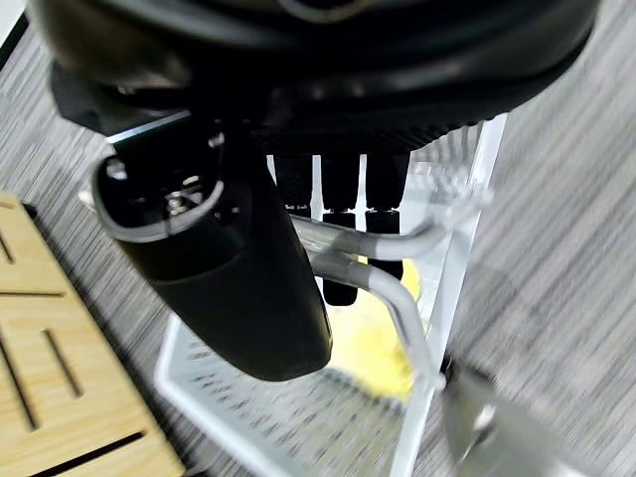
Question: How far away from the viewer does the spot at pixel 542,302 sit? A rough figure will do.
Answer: The depth is 0.52 m.

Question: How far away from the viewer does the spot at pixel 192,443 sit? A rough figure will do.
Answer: The depth is 0.73 m.

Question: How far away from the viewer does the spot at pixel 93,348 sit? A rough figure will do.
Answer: The depth is 0.86 m.

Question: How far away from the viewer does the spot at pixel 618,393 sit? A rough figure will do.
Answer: The depth is 0.45 m.

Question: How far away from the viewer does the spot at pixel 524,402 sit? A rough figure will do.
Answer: The depth is 0.50 m.

